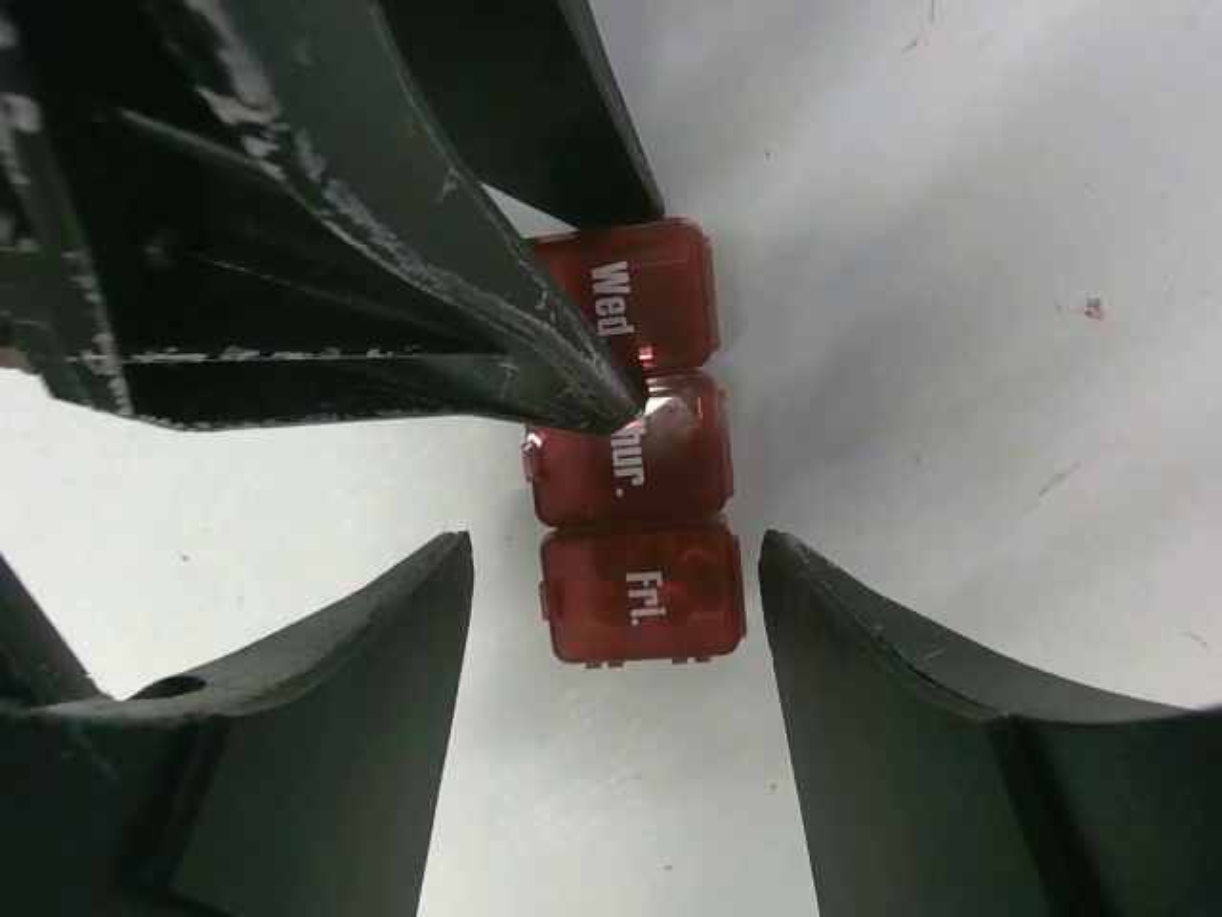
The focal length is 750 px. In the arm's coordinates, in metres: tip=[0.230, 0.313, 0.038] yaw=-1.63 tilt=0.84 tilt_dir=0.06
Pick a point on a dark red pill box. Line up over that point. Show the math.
Dark red pill box: pixel (631, 593)
Spot straight below the gripper: (613, 547)
Offset right in the picture ≈ 0.004 m
Offset up in the picture ≈ -0.009 m
Picture right, in the arm's axes = (cos(yaw), sin(yaw)) = (cos(-1.63), sin(-1.63)) = (-0.059, -0.998)
Picture up, in the arm's axes = (-sin(yaw), cos(yaw)) = (0.998, -0.059)
Move = offset right × picture right + offset up × picture up = 0.004 × (-0.059, -0.998) + (-0.009) × (0.998, -0.059) = (-0.009, -0.003) m
Goal = tip + move = (0.230, 0.313) + (-0.009, -0.003) = (0.221, 0.310) m
Distance to move = √((-0.009)² + (-0.003)²) = 0.009 m
Lined up to begin with (within 0.02 m)? 0.009 < 0.02, so yes
